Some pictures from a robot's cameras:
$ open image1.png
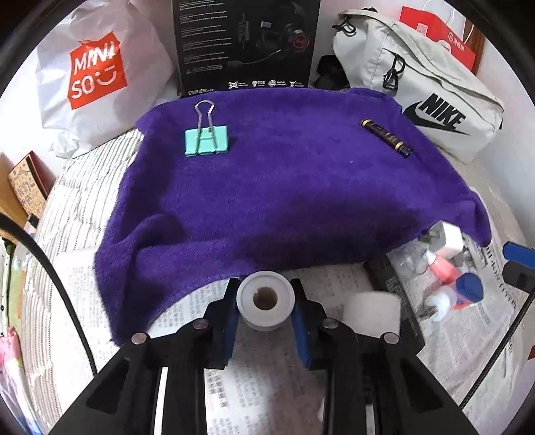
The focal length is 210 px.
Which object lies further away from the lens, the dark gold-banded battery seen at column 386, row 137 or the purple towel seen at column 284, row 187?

The dark gold-banded battery

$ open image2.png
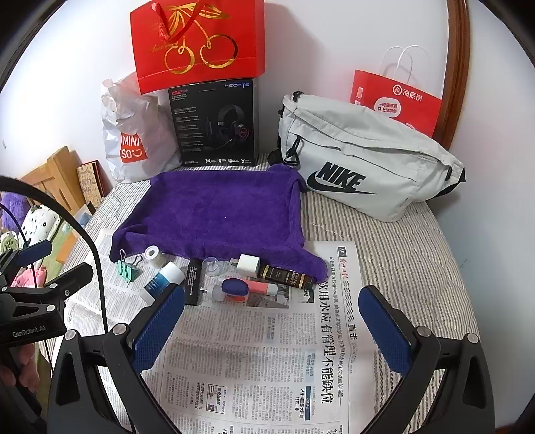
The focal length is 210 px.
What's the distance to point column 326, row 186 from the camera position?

40.3cm

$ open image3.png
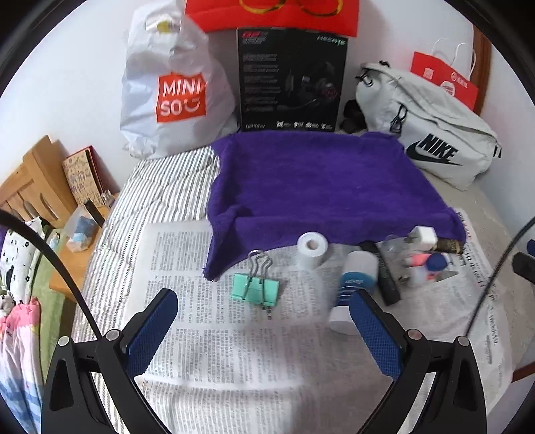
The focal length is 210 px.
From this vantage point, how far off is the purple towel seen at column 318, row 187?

28.2cm

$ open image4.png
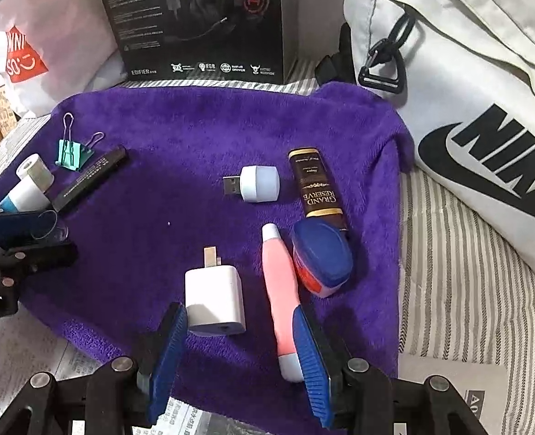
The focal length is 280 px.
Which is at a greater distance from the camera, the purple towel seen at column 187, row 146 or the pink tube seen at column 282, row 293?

The purple towel

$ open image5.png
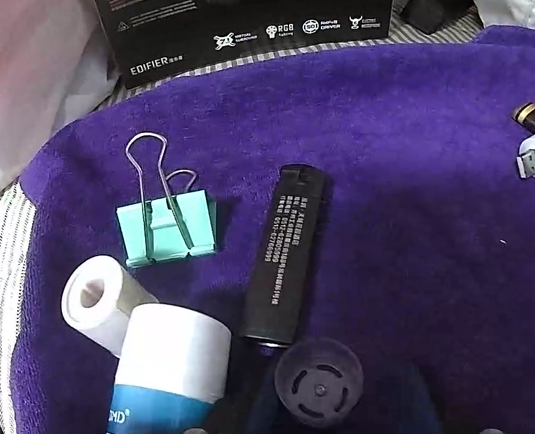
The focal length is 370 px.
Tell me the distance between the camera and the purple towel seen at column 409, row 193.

15.8cm

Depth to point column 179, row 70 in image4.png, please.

29.7cm

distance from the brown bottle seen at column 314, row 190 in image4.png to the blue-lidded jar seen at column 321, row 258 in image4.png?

6.4cm

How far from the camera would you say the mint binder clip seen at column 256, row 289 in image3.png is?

18.3cm

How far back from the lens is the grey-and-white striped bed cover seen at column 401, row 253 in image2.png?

33.2cm

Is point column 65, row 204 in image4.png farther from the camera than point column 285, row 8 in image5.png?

No

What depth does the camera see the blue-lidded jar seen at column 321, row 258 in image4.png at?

12.5cm

